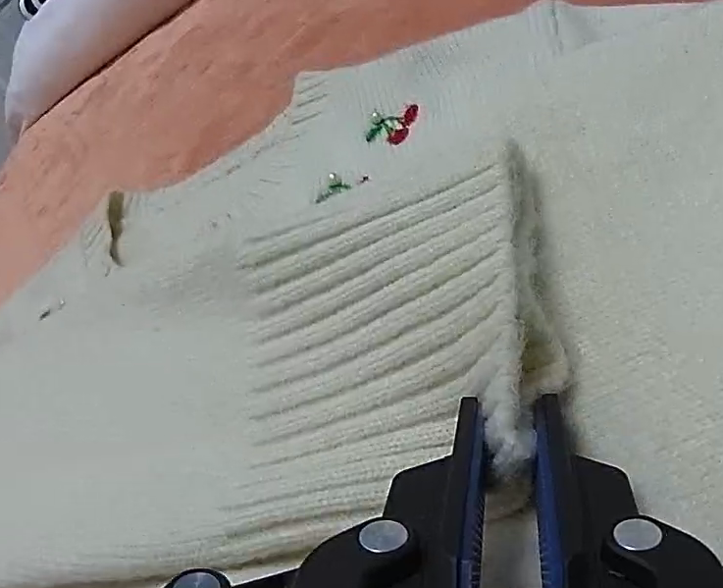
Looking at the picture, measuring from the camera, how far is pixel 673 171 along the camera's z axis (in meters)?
0.125

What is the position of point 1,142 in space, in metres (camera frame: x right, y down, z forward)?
(-1.031, -0.390, 1.449)

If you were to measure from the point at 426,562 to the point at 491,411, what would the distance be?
0.041 meters

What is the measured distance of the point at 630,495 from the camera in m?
0.085

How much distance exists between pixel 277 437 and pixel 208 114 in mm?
268

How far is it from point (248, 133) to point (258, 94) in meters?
0.039

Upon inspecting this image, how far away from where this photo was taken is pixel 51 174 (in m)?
0.545

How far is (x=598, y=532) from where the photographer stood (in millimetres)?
78

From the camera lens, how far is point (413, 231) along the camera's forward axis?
0.145 m

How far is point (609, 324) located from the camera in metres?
0.117

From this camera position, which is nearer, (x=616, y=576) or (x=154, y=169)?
(x=616, y=576)

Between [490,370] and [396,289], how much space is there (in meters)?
0.033

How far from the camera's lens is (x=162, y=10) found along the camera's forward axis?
0.669 m

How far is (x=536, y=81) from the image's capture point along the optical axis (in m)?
0.166

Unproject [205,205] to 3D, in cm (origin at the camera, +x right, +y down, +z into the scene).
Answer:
(-7.2, -3.9, 26.9)

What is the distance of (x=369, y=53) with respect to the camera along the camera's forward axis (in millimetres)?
283

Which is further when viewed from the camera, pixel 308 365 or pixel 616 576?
pixel 308 365

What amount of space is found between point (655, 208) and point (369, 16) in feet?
0.791

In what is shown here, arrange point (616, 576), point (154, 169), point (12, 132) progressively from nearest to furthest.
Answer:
point (616, 576)
point (154, 169)
point (12, 132)

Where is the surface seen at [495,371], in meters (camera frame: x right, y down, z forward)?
(0.026, 0.015, 0.117)

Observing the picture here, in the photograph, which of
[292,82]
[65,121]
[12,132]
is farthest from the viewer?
[12,132]

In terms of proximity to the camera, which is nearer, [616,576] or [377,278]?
[616,576]

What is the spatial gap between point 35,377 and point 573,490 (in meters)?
0.241
